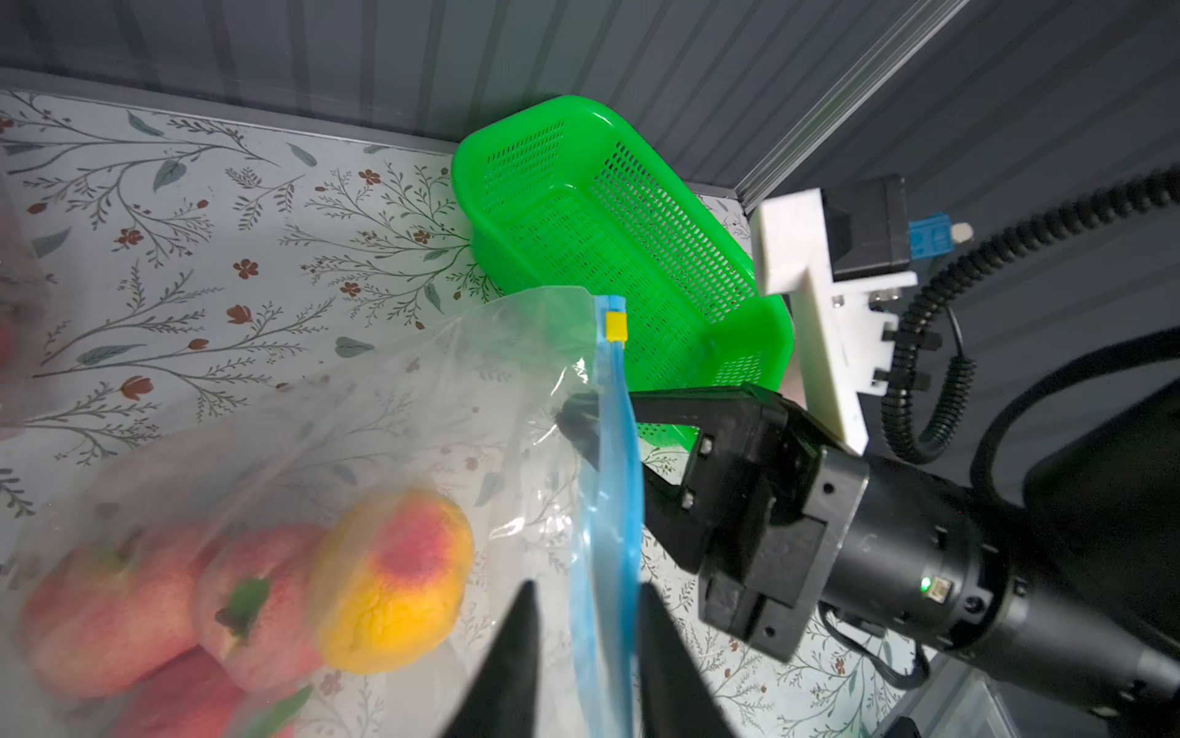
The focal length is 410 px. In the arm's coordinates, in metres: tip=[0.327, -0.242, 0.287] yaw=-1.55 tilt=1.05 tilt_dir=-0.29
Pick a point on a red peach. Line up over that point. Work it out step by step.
Red peach: pixel (108, 608)
Where the gripper would land: (590, 602)
Offset right in the image ≈ -0.147 m
Offset up in the image ≈ 0.000 m
Image right, in the arm's axes = (cos(yaw), sin(yaw)) = (cos(-1.55), sin(-1.55)) = (0.021, -1.000)
Image up, in the arm's axes = (-sin(yaw), cos(yaw)) = (1.000, 0.021)
Move = offset right × image right + offset up × image up = -0.147 × (0.021, -1.000) + 0.000 × (1.000, 0.021) = (-0.003, 0.147) m
Target = tip + move = (0.327, -0.242) + (-0.003, 0.147) = (0.324, -0.095) m
Length of the move = √((-0.003)² + 0.147²) = 0.147 m
Lined up before the move (within 0.02 m)? 0.147 ≥ 0.02, so no
